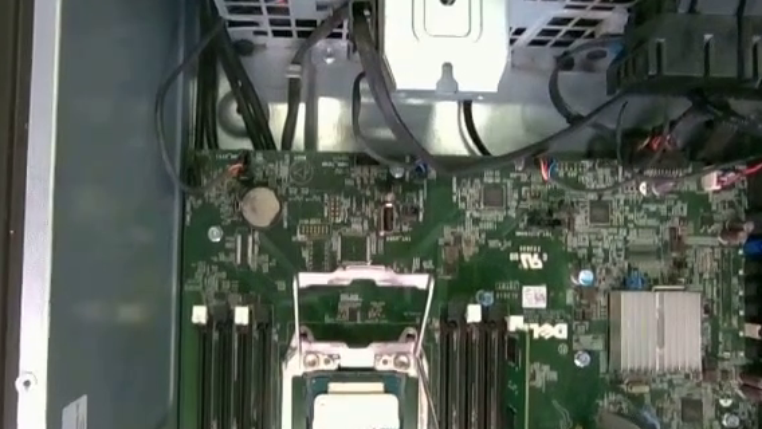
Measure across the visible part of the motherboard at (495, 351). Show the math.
Real size ≈ 30.4 cm
Opposite edges: (180, 342), (749, 359)
Apparent size = √((749 − 180)² + (359 − 342)²) = 569 px
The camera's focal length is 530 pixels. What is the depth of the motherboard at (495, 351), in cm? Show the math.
Depth = focal length × real size / apparent size = 530 × 30.4 / 569 = 28.3 cm
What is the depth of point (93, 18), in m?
0.162
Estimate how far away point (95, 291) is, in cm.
17.4
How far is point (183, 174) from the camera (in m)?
0.274
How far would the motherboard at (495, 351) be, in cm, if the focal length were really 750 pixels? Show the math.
Depth = focal length × real size / apparent size = 750 × 30.4 / 569 = 40.1 cm
